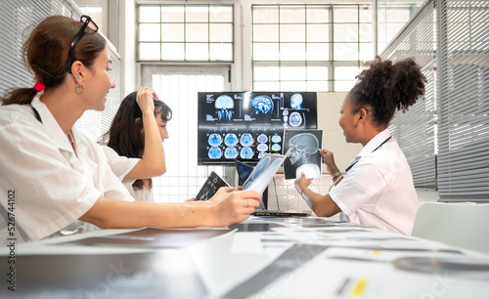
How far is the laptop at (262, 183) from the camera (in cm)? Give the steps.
Edges: (265, 154), (308, 214)
Physical size ≈ 23.5 cm
Size in pixels = √((308 − 265)² + (214 − 154)²) = 74 px
Focal length ≈ 420 px
Depth = focal length × physical size ÷ size in pixels = 420 × 23.5 ÷ 74 = 133.4 cm
